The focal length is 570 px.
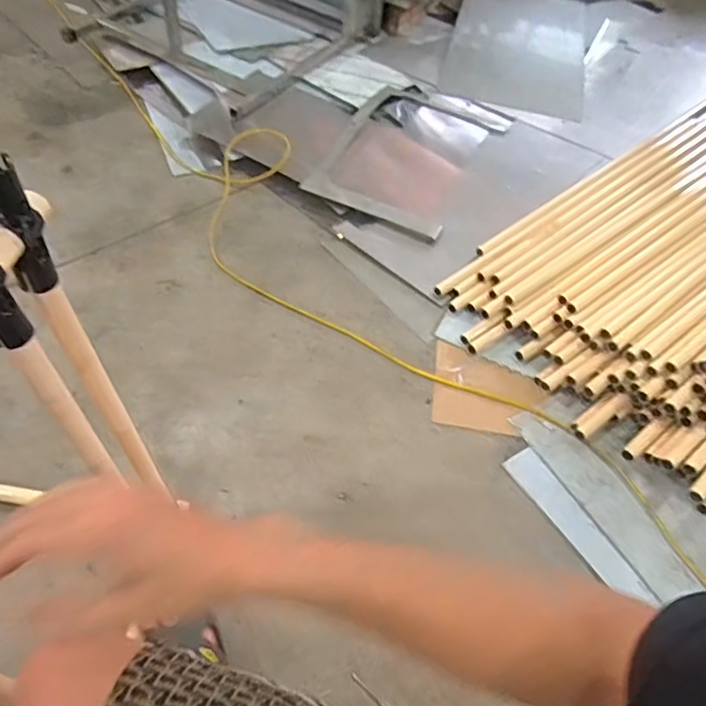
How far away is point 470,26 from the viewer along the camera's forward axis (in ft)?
6.705

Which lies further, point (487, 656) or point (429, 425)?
point (429, 425)

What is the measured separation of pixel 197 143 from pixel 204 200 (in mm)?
279

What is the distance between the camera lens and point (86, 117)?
1733mm

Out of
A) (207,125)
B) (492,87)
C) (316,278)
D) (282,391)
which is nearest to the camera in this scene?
(282,391)

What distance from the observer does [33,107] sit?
5.704ft

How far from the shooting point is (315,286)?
4.578 ft

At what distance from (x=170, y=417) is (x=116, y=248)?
1.649 ft

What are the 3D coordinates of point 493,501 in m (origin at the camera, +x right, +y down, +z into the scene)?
(0.265, 0.280, 1.080)

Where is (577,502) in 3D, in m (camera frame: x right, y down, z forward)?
(0.425, 0.283, 1.080)

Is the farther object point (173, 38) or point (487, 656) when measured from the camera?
point (173, 38)

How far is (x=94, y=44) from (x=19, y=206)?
176.4 cm

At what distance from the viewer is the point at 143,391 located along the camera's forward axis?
1.166m

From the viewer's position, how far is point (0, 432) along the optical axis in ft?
3.561

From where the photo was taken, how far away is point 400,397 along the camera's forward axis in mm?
1190

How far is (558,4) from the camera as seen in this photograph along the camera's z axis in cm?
201.3

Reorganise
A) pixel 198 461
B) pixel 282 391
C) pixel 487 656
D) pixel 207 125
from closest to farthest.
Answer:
pixel 487 656
pixel 198 461
pixel 282 391
pixel 207 125

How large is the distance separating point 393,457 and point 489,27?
1.678m

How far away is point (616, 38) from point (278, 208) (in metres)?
1.474

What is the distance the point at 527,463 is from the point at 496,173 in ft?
3.179

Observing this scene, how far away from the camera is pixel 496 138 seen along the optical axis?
5.564ft

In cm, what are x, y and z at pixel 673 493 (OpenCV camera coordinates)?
(60.3, 26.4, 107.5)
